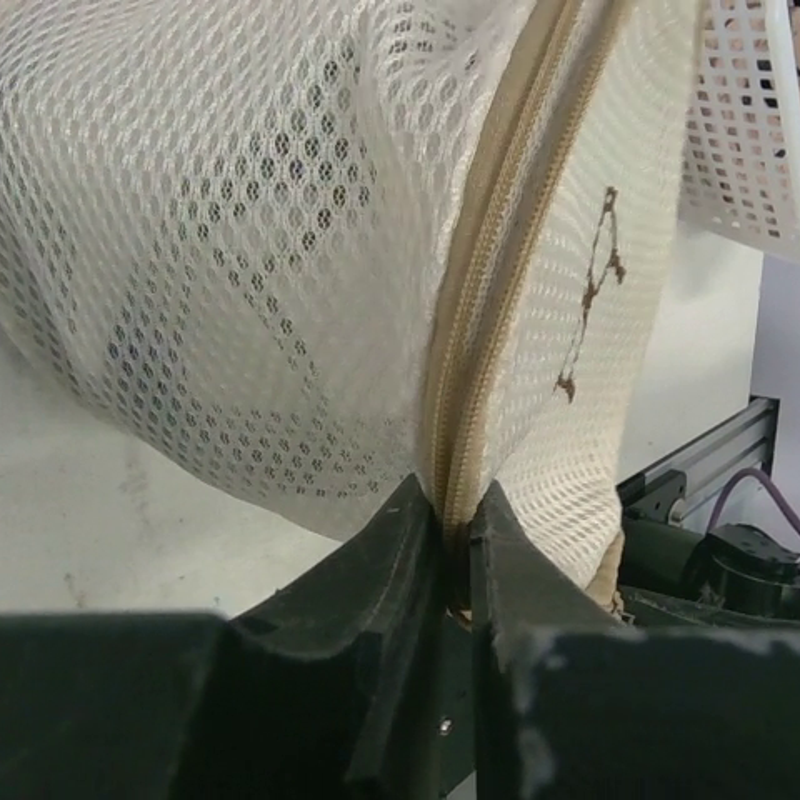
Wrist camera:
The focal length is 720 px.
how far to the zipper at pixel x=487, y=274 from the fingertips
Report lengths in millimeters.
Approx. 52 millimeters.
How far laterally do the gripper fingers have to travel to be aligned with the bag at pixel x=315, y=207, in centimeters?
2.7 centimeters left.
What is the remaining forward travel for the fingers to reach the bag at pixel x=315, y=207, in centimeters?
Approx. 3.4 centimeters.
